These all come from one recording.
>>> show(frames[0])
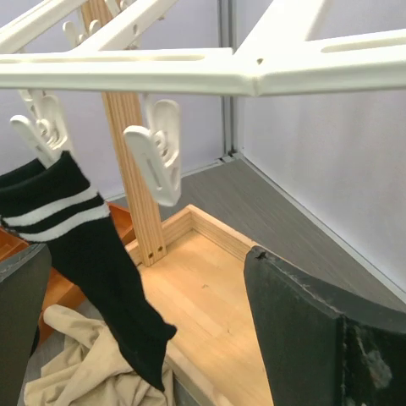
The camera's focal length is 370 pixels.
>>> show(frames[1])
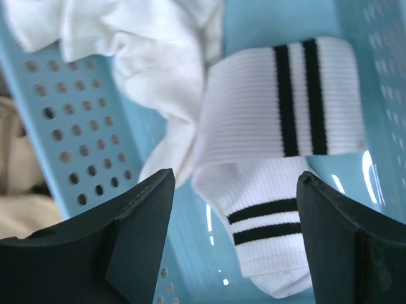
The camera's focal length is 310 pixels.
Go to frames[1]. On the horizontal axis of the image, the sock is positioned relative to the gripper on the right.
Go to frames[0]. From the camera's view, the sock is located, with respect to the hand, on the left.
